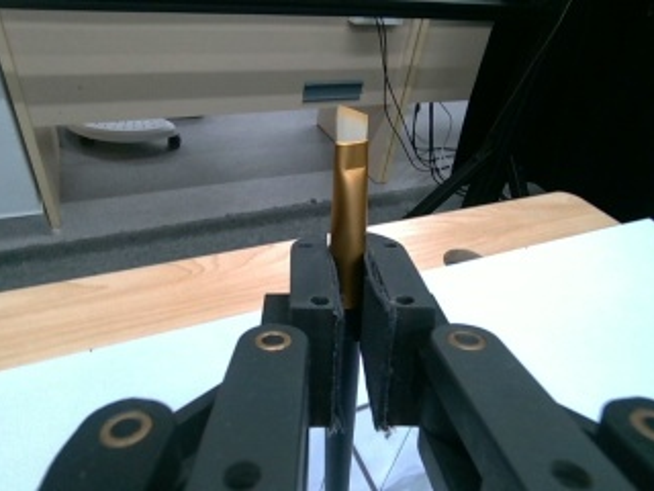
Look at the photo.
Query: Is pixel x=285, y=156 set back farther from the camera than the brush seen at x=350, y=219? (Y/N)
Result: Y.
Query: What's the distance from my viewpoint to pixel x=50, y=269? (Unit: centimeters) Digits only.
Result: 113.2
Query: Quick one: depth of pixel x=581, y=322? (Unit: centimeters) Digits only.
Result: 38.0
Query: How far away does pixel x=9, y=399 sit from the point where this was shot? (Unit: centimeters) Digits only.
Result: 25.2
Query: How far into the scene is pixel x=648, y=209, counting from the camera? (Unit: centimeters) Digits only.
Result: 127.2
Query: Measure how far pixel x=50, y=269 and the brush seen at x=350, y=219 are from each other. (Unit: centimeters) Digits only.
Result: 127.8
